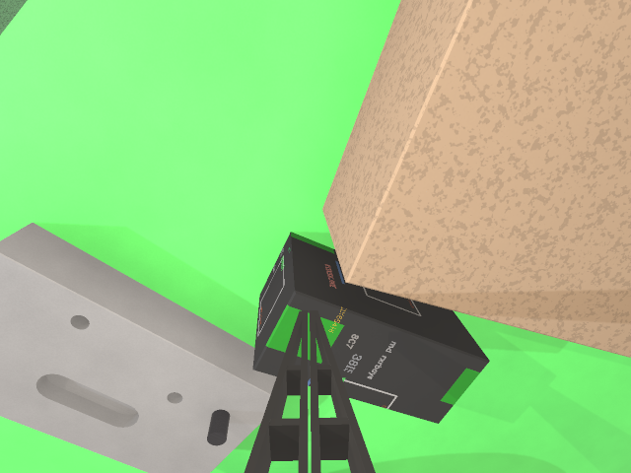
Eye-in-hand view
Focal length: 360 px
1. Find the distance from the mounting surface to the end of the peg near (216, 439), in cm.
1.5
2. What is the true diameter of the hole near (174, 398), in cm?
0.8
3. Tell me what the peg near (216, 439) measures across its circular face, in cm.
1.1
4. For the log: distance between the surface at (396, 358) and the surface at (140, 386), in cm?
13.8
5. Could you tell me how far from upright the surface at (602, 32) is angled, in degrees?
90
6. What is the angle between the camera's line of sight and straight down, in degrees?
24
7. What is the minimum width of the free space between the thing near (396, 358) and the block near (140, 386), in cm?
3.4
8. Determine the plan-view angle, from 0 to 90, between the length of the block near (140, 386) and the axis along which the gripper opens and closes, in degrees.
40
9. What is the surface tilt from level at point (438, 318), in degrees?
90
